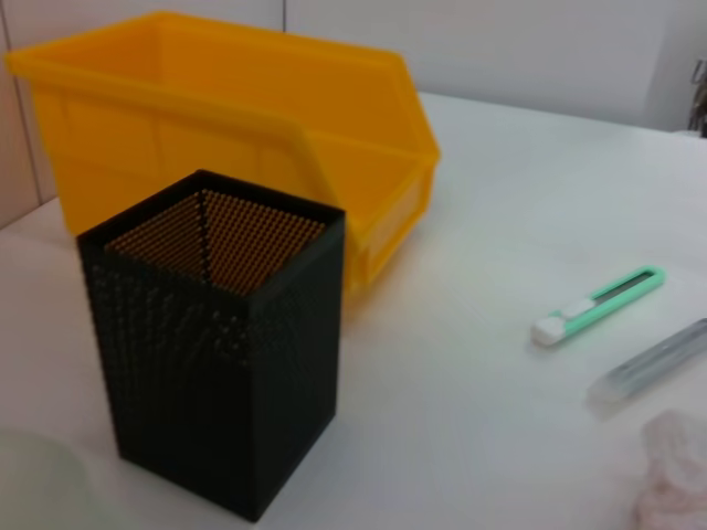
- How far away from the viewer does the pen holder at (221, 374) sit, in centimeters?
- 23.1 centimeters
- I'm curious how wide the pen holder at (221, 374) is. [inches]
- 3.9 inches
